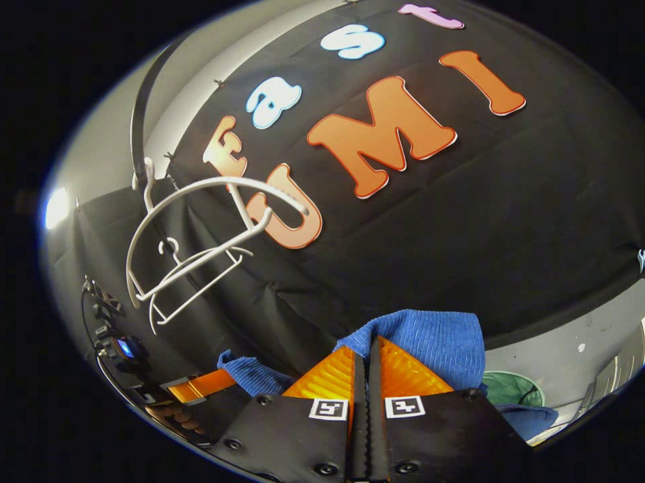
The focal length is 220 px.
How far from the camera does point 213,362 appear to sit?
2.075 ft

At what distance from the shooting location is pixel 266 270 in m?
1.028

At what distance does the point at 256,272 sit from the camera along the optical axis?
1.048m

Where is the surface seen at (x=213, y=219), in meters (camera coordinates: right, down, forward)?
(-0.580, -0.129, 1.019)

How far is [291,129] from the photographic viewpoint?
644 mm

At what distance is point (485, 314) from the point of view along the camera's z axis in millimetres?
650

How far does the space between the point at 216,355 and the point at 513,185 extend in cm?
125.0

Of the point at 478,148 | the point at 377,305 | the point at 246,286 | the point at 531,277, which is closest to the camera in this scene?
the point at 478,148

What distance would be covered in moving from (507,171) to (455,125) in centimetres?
22.0

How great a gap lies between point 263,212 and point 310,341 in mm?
733

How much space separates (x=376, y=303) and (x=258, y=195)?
0.698m

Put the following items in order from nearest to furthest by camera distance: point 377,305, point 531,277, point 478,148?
1. point 478,148
2. point 531,277
3. point 377,305

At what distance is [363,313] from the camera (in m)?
0.920

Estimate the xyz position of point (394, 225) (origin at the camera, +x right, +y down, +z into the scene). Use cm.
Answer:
(22.7, -5.9, 65.5)

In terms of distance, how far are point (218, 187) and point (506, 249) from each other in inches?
48.35

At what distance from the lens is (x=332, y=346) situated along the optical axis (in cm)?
102.1

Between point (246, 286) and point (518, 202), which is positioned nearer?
point (518, 202)

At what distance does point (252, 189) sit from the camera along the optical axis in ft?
2.686

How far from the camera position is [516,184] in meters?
0.418

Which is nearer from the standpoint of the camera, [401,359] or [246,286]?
[401,359]

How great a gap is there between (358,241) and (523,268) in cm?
63.0

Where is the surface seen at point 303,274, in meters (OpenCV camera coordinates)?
(-0.089, 0.166, 0.959)
